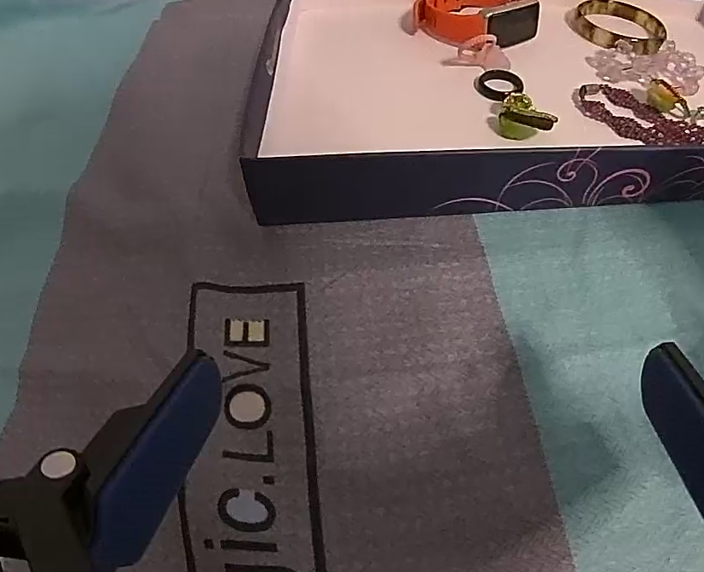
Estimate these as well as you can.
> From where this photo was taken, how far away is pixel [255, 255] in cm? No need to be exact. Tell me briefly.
Along the camera's viewing axis, pixel [255, 255] is 18 centimetres out.
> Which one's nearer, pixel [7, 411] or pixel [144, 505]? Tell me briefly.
Checking pixel [7, 411] against pixel [144, 505], the one with less depth is pixel [144, 505].
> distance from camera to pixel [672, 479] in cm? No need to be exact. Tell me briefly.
Measured from the camera, pixel [672, 479] is 12 centimetres away.
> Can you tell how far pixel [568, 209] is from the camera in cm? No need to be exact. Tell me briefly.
Along the camera's viewing axis, pixel [568, 209] is 19 centimetres out.
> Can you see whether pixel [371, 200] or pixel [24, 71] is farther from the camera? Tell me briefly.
Comparing pixel [371, 200] with pixel [24, 71], the object at greater depth is pixel [24, 71].
